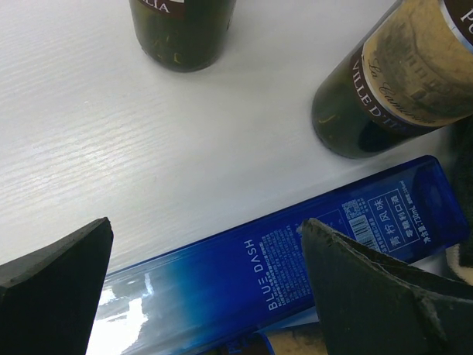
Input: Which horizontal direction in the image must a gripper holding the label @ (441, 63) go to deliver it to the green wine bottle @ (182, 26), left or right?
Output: left
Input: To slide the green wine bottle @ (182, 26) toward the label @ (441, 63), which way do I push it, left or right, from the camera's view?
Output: right
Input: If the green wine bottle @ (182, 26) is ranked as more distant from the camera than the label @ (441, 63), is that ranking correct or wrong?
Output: correct
